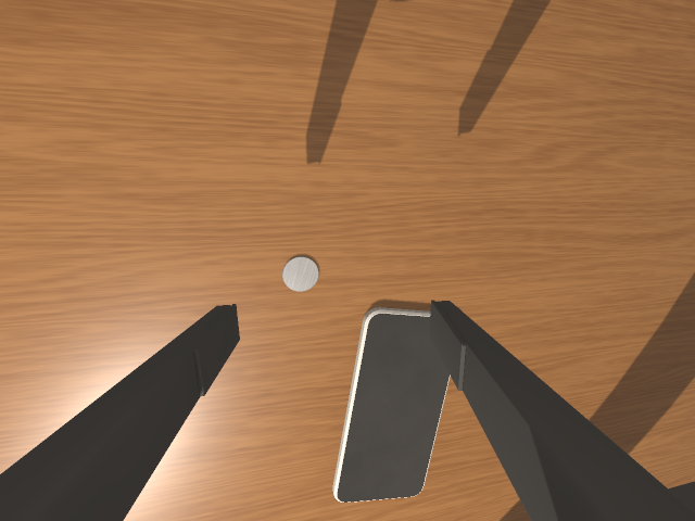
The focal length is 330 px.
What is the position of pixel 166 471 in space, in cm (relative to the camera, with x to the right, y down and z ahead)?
(-12.4, 14.5, 22.7)

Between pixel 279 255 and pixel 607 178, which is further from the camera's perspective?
pixel 607 178

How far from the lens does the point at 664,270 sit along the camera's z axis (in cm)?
29.9

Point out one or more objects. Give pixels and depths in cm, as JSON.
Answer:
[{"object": "phone", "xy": [391, 408], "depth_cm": 25.1}, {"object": "coin", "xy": [300, 274], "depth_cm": 21.8}]

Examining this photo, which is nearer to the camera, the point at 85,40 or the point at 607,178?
the point at 85,40

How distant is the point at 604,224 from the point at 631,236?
0.033 meters

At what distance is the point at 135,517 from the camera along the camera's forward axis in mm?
229

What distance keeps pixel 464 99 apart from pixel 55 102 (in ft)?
0.767

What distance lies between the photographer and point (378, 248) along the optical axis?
0.229 meters

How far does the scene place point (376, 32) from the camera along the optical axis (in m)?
0.199

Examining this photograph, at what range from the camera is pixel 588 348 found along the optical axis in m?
0.298

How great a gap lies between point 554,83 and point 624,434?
346 mm

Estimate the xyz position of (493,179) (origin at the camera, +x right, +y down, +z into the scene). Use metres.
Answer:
(0.105, -0.058, 0.239)

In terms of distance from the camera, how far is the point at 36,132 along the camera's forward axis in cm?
17.1

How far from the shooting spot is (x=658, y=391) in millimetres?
334

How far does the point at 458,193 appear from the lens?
235mm

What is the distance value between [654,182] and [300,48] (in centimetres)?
29.9

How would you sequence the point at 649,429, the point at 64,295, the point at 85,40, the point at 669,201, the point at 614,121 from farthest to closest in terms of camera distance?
1. the point at 649,429
2. the point at 669,201
3. the point at 614,121
4. the point at 64,295
5. the point at 85,40
